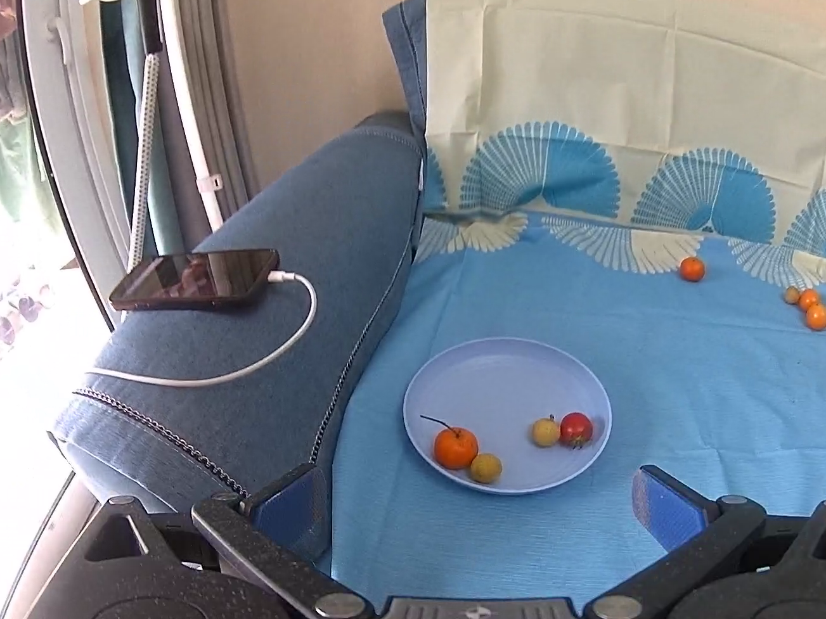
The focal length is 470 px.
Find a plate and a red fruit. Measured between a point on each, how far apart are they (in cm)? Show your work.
Plate: pixel (489, 387), depth: about 48.7 cm
Red fruit: pixel (574, 430), depth: about 42.7 cm
Difference in the image plane: about 8.6 cm
Depth difference = 48.7 - 42.7 = 6.0 cm
Total distance = sqrt(difference in the image plane^2 + depth difference^2) = sqrt(8.6^2 + 6.0^2) = 10.5 cm
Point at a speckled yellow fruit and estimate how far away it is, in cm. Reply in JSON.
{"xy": [486, 467], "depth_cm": 39.9}
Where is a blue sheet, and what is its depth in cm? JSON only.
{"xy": [715, 376], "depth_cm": 51.3}
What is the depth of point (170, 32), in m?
0.508
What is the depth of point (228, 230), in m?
0.434
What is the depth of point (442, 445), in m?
0.405
